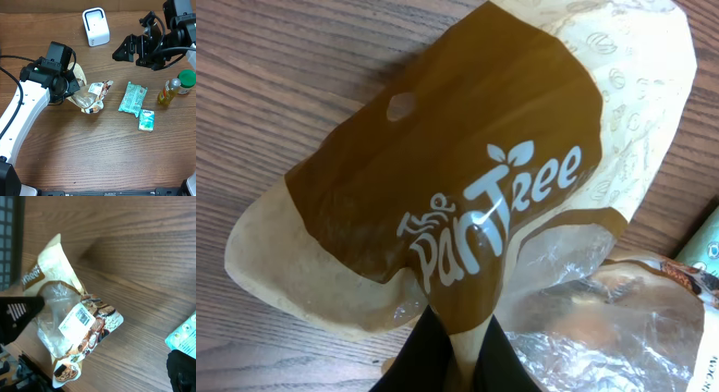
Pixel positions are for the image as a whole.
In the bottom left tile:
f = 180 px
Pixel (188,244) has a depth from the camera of 0.276 metres.
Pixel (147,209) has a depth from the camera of 0.305 metres.
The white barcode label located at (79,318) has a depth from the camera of 0.232 metres.
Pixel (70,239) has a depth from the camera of 0.420 metres.
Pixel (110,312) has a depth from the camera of 0.214 metres.
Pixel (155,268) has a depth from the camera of 0.309 metres.
